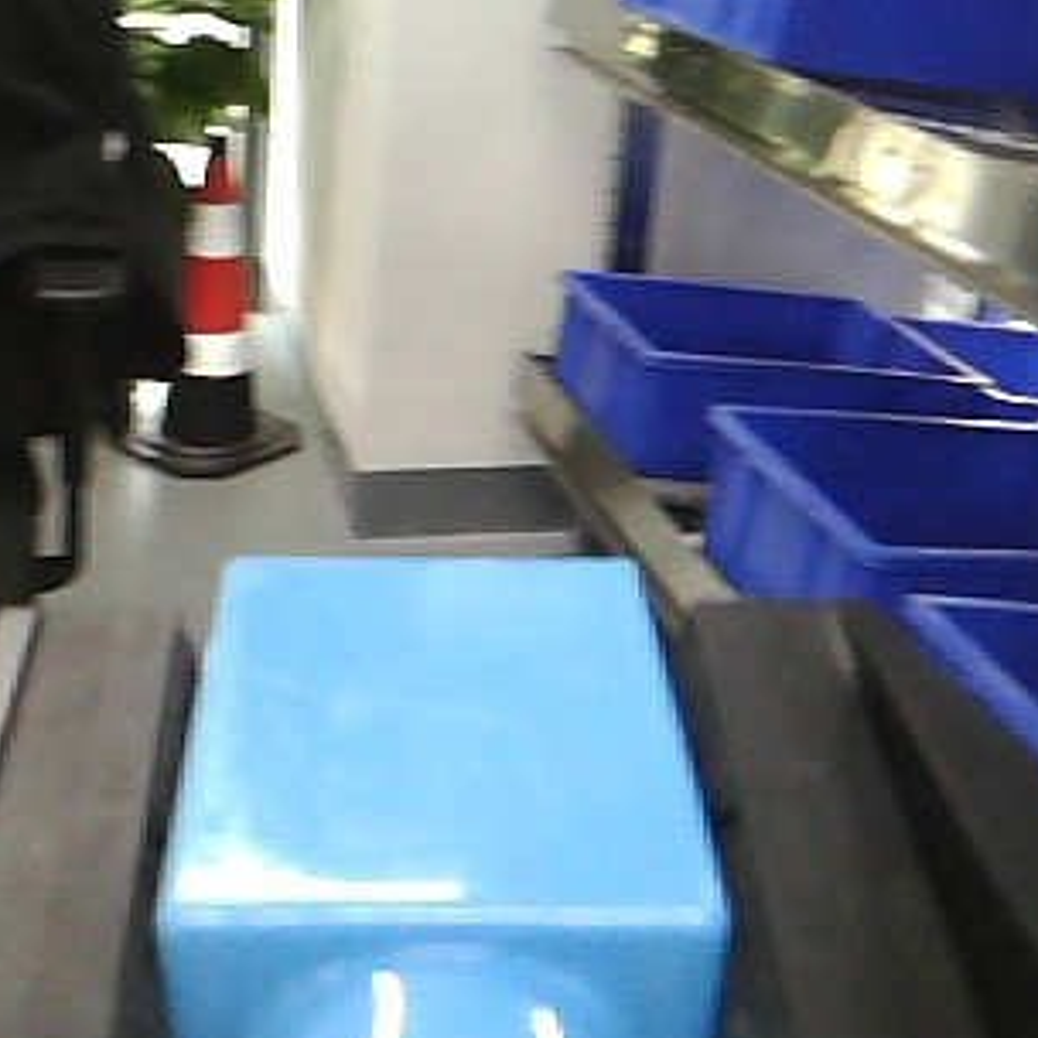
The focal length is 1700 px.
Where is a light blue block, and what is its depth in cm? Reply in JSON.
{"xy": [445, 889], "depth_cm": 8.2}
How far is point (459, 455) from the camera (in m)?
2.520
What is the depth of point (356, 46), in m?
2.533
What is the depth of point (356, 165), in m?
2.538
